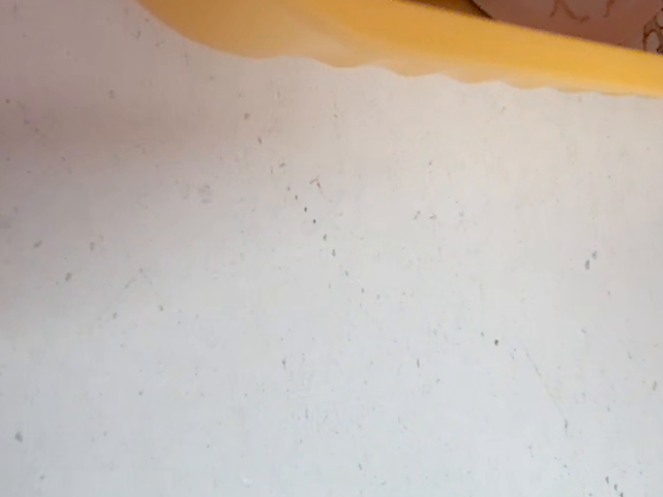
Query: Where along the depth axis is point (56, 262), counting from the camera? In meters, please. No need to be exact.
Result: 0.15 metres
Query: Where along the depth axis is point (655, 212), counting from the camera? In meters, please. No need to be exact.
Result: 0.28 metres
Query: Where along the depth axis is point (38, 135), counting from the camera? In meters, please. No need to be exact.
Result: 0.14 metres
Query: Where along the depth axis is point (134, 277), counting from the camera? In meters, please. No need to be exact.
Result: 0.15 metres
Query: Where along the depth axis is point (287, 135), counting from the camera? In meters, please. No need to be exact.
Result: 0.18 metres
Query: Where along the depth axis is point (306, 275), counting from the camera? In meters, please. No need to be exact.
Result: 0.18 metres
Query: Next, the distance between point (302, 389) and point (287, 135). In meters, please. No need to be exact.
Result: 0.06 metres
